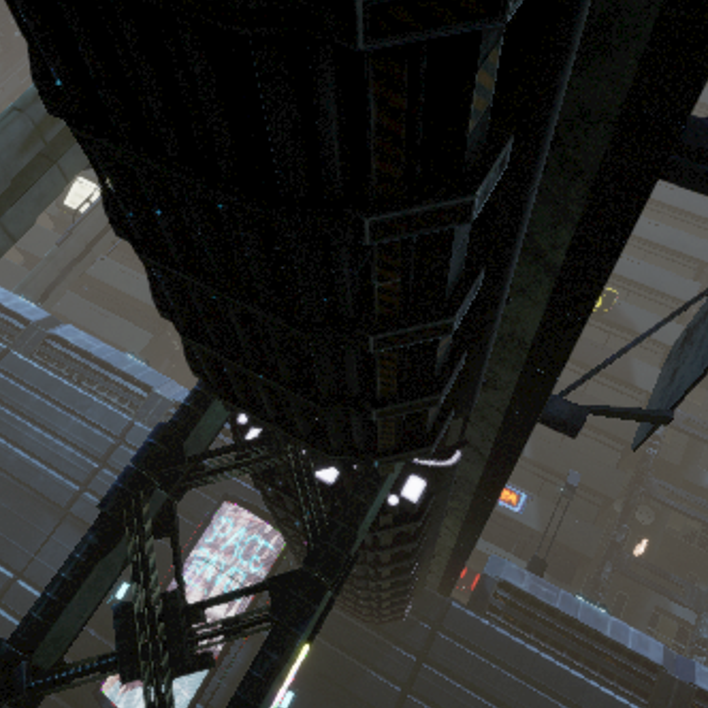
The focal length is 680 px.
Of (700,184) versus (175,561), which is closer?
(700,184)

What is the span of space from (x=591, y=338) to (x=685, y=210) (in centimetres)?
1037

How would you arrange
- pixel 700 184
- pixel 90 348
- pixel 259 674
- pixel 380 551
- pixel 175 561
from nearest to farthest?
pixel 700 184, pixel 259 674, pixel 175 561, pixel 380 551, pixel 90 348

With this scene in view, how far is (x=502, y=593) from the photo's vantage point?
68.7ft

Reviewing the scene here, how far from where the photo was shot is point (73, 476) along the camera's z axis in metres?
22.8

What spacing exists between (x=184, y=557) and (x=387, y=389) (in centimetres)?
1699

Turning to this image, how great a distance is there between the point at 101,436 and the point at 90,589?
51.3 feet

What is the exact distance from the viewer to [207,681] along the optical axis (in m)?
19.3

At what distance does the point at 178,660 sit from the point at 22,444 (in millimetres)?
18446

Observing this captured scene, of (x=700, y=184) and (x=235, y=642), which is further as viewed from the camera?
(x=235, y=642)

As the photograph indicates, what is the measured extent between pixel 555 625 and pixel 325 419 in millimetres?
16782

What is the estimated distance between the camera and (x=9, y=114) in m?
13.1

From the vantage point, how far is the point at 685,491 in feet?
107

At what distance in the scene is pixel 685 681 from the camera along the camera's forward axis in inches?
780

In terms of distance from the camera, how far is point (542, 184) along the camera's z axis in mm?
5518

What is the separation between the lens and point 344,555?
26.5 feet

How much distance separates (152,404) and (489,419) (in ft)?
57.3

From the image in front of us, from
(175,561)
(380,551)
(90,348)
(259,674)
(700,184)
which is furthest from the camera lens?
(90,348)

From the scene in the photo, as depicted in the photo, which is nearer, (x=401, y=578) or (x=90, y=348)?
(x=401, y=578)

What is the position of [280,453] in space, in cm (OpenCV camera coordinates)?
(-95, 127, 876)

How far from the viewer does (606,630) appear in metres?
20.5

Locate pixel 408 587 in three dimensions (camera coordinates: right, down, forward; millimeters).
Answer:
(1174, 5073, 14913)

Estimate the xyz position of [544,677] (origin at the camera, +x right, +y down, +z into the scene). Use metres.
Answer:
(5.37, 9.11, 19.43)
